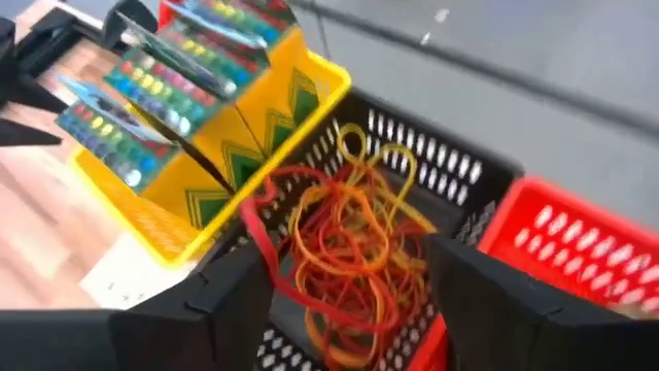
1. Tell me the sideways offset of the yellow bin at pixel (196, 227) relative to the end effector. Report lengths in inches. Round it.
Just about 3 inches left.
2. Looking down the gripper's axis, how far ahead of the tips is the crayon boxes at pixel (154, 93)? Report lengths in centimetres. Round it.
7 centimetres from the fingertips.
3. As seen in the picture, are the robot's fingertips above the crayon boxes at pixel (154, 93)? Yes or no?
No.
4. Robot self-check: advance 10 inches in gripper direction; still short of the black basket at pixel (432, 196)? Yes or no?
No.
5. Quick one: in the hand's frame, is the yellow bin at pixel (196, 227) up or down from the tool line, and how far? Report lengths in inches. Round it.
The up/down offset of the yellow bin at pixel (196, 227) from the tool axis, in the gripper's own frame, is 1 inch down.
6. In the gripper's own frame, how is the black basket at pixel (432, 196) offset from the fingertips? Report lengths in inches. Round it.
Move the gripper 2 inches right, 1 inch down and 4 inches forward.
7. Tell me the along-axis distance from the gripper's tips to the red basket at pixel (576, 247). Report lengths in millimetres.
I'd say 52 millimetres.
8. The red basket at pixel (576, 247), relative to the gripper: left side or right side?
Right, judging by the image.
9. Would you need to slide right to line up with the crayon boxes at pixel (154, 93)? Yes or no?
No.
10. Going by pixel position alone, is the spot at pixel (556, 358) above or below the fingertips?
In the picture, the spot at pixel (556, 358) is below the fingertips.
